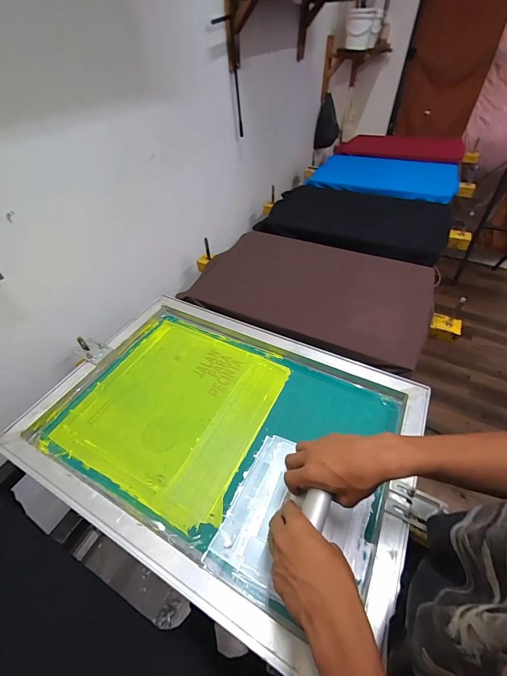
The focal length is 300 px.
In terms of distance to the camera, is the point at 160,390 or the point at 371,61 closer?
the point at 160,390

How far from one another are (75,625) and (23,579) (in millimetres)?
128

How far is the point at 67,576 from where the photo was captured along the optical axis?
1.801 feet

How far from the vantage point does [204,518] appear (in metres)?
0.452

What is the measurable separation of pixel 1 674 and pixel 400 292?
41.41 inches

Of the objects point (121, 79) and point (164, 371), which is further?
point (121, 79)

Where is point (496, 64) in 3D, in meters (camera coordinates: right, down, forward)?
(1.313, -1.476, 1.599)

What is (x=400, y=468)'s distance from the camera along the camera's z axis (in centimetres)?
32.1

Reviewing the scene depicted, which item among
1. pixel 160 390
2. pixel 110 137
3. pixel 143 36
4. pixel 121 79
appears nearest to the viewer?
pixel 160 390

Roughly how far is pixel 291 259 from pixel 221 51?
61.1 centimetres

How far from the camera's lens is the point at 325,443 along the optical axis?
1.254 ft

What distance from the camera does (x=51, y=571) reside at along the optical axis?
545mm

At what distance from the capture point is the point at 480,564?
23.9 centimetres

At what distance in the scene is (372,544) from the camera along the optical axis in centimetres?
42.4

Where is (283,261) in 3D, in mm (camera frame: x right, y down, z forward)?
(98, -254, 976)

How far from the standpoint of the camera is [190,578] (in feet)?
1.258

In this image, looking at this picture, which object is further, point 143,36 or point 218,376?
point 143,36

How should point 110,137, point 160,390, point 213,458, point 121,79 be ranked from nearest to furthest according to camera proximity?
point 213,458 → point 160,390 → point 121,79 → point 110,137

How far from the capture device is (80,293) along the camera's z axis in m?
1.060

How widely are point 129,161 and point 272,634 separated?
129.8 cm

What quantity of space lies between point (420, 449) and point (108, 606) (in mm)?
600

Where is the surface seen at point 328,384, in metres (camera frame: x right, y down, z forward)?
(0.155, 0.096, 0.612)

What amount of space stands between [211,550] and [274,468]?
14.9 centimetres
